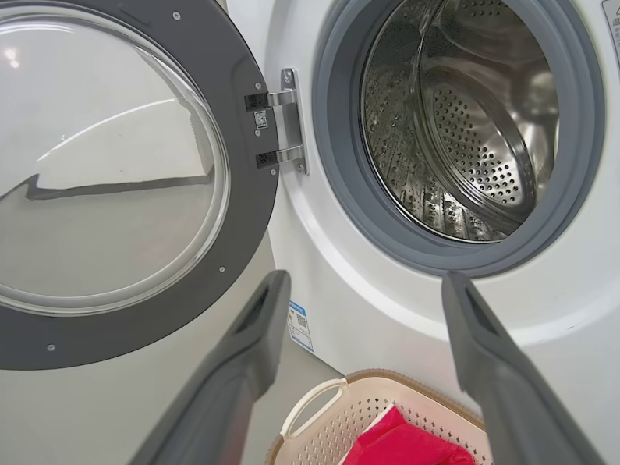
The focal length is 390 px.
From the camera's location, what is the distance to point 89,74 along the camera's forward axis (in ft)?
1.32

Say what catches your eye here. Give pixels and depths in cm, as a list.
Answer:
- basket (315,438): 52.4 cm

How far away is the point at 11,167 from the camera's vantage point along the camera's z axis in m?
0.39

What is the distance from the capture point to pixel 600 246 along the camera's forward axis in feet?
1.02

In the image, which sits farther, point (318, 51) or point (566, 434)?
point (318, 51)

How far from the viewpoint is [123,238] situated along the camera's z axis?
1.551 ft

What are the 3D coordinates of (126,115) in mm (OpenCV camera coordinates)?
(-193, -123, 430)

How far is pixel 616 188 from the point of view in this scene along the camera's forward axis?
0.950 ft

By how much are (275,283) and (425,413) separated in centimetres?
51.2

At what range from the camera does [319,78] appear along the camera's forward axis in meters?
0.50

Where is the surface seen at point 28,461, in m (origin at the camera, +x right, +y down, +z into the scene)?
(-0.489, 0.397, 0.678)

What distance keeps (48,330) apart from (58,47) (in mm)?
301

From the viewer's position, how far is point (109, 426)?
2.383 feet

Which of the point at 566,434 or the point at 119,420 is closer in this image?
the point at 566,434

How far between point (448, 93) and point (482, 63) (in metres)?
0.09

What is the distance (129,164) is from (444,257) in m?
0.38

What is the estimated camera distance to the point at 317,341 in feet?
2.40

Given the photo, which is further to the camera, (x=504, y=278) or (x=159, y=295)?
(x=159, y=295)
